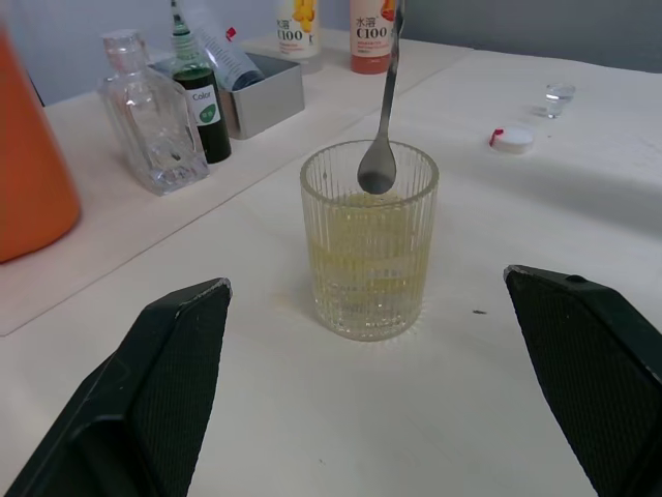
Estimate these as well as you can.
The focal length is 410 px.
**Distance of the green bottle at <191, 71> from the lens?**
362 millimetres.

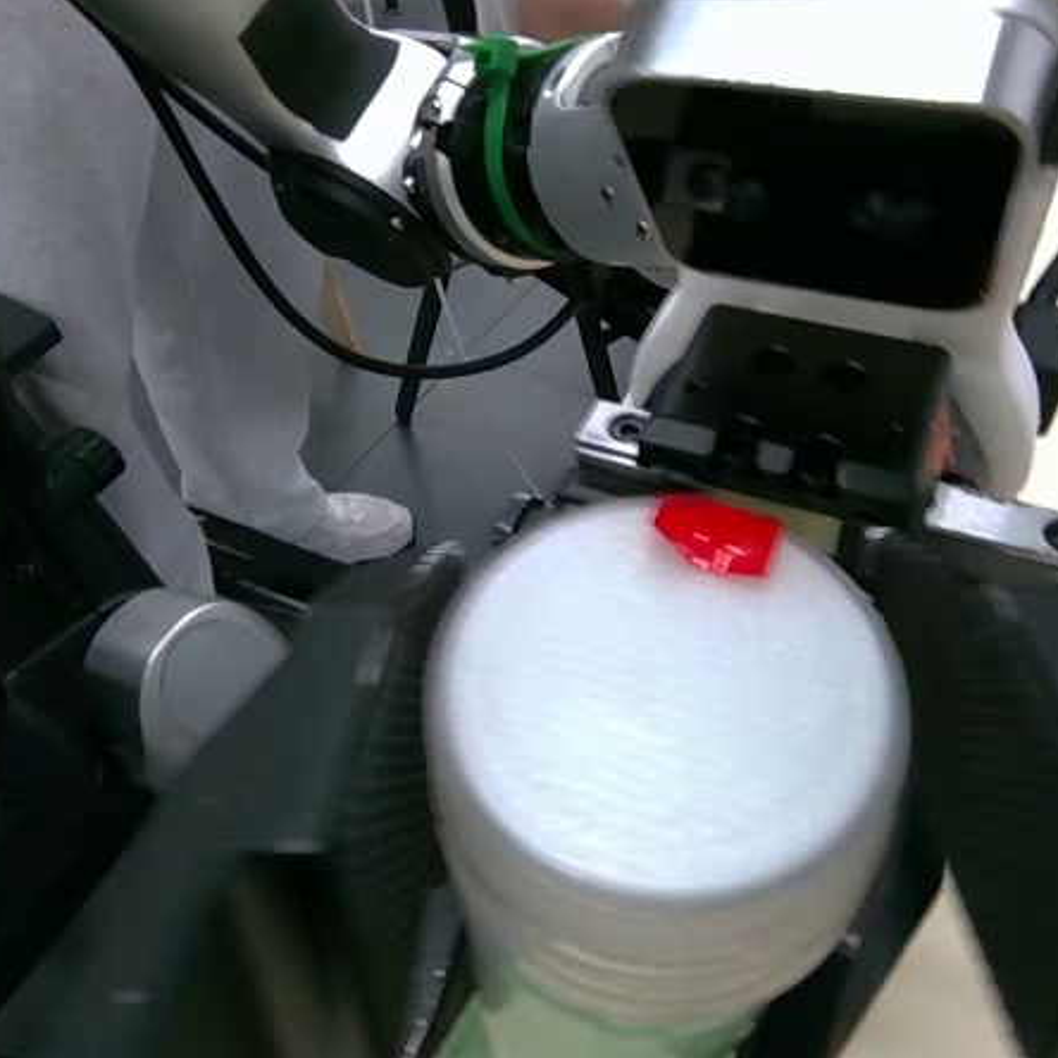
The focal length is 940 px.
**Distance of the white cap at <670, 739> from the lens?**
76 millimetres.

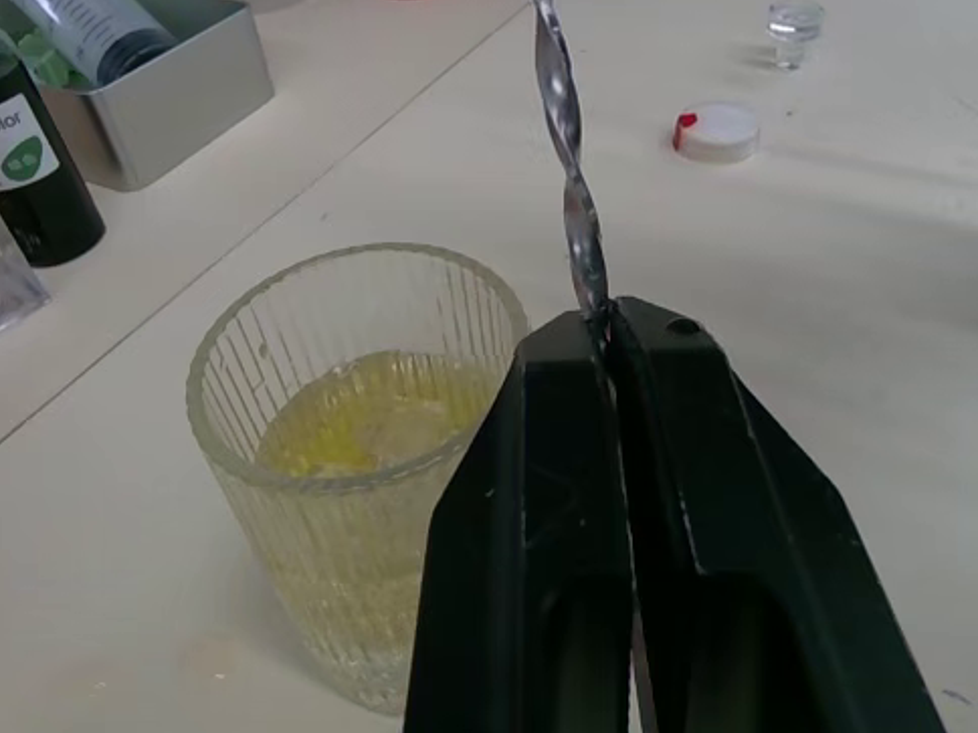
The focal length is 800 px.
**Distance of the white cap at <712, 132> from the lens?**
365 millimetres.

